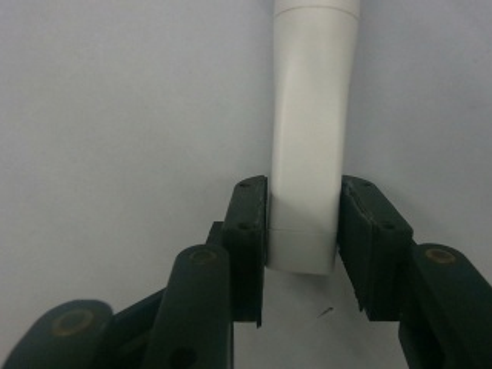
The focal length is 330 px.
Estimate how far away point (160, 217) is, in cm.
11.7
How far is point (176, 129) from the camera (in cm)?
11.4
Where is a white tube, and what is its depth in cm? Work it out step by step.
Location: (315, 23)
Opposite edges: (274, 135), (343, 137)
Size in pixels = sqrt((343 - 274)**2 + (137 - 135)**2) = 69 px
True size ~ 1.7 cm
Depth = focal length * true size / size in pixels = 330 * 1.7 / 69 = 8.1 cm
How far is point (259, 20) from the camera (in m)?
0.109
